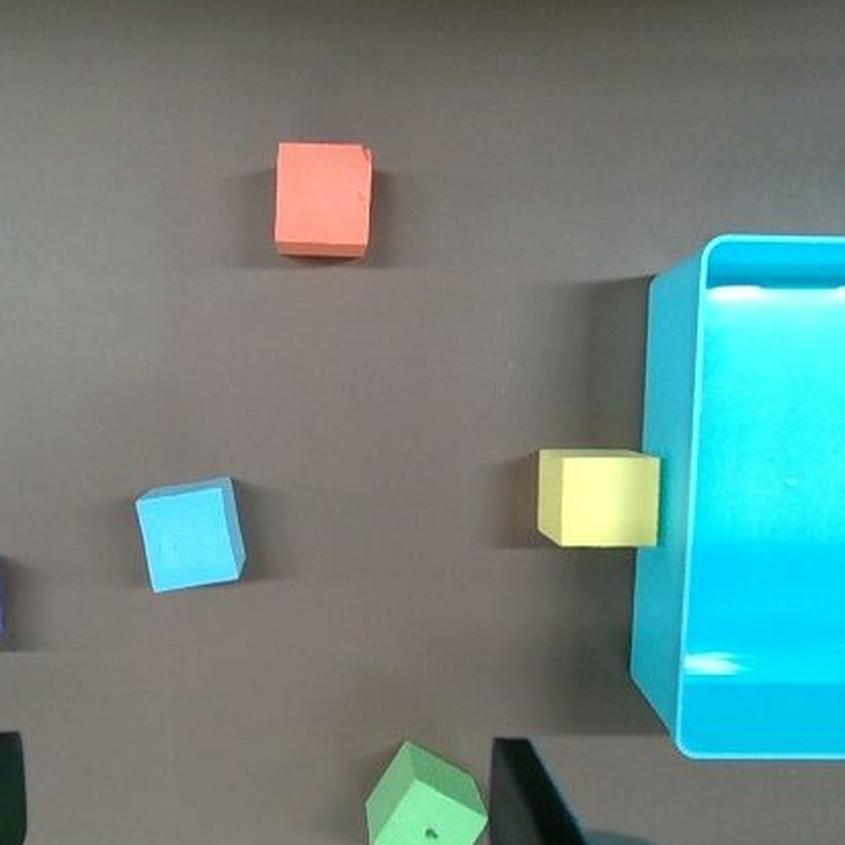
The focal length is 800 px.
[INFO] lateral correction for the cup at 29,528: not in view
[INFO] pixel of the tilted green block: 427,813
